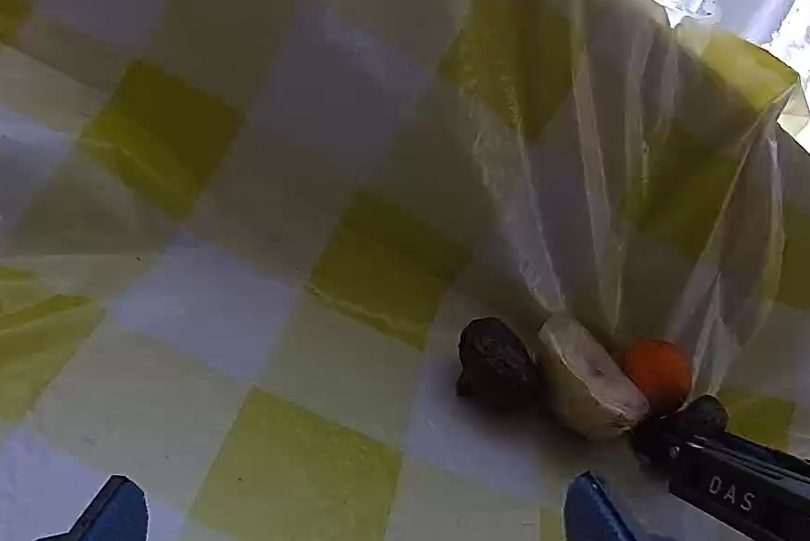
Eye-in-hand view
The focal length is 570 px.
**Question:** If the robot picked up the small orange at (658, 365), which horizontal direction would it need to carry it to reach the dark wrinkled fruit at (500, 377)?
**Answer:** left

**Question:** Is the dark wrinkled fruit at (500, 377) narrower than 18 millimeters or not?
**Answer:** nope

**Question:** To be centred horizontally in the shot, must the plastic-wrapped pale fruit at (592, 394) move to the right or to the left?
**Answer:** left

